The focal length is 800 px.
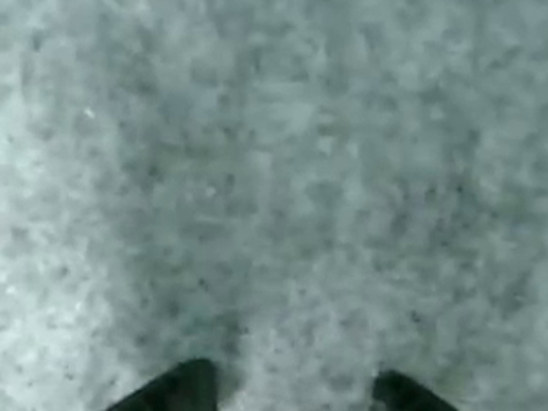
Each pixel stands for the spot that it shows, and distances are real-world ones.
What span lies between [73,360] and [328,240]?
0.144 ft

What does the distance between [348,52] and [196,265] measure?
0.123ft

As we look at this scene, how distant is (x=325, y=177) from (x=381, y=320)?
2.6 centimetres

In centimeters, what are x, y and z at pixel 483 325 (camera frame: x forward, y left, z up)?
(12.6, -3.3, -1.9)

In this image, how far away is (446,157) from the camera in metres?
0.114

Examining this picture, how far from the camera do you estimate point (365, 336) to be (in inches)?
4.92

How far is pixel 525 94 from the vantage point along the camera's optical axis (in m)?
0.111

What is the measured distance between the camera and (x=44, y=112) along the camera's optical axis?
0.107 m

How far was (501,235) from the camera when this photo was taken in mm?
119

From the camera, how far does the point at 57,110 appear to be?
0.107m

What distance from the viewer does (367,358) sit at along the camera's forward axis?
127 mm

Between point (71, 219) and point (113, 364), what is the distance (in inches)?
0.99

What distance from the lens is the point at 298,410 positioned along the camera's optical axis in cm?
13.0

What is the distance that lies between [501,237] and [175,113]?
2.01 inches

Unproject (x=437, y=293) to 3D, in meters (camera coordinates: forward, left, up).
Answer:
(0.123, -0.025, -0.013)

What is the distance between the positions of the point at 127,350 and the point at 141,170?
3.0 cm

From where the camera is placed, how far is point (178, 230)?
0.116 m

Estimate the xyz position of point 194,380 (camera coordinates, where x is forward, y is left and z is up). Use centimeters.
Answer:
(11.2, 1.1, -2.5)
